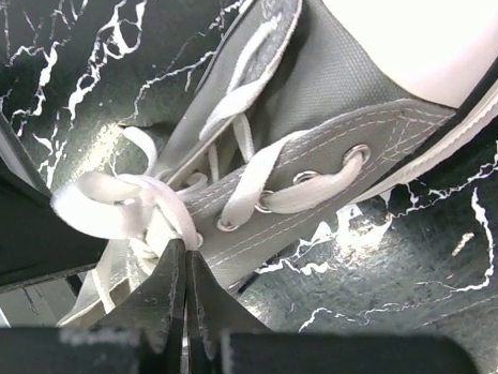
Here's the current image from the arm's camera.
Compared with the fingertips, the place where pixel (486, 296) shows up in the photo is lower.
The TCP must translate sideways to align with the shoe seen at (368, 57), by 5.3 centimeters right.
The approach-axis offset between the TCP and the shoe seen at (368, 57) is 2.8 centimeters.
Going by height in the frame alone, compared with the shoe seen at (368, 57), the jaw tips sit lower.
